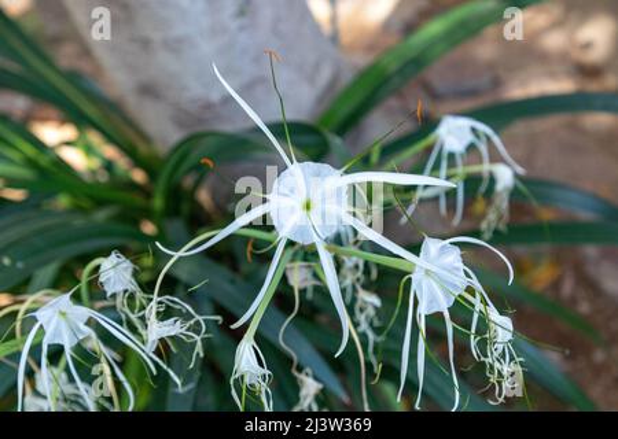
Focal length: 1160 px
Quick one: depth of the white spider lily flower at column 308, row 213, in centimeters? Reply in plain English. Answer: I'd say 74.7 centimetres.
the flower stem at column 268, row 294 further than 200 centimetres from cam
(Y/N) Answer: N
hey which is further back, the spot at pixel column 452, row 126 or the spot at pixel column 447, row 279
Reply in plain English. Answer: The spot at pixel column 452, row 126 is farther.
Please tell me whether the narrow white petal at column 334, row 290 or the spot at pixel column 202, row 286 is farther from the camera. Reply in plain English. Answer: The spot at pixel column 202, row 286 is more distant.
Let me know the depth of the spot at pixel column 447, row 280. In centimeters, please. Reply in plain English. Answer: The depth is 77.1 centimetres.
I'm wondering how far the flower stem at column 268, row 294 is from the white spider lily flower at column 308, row 213. In centimeters, please. Reply in plain English. Answer: Estimated: 7.1 centimetres.
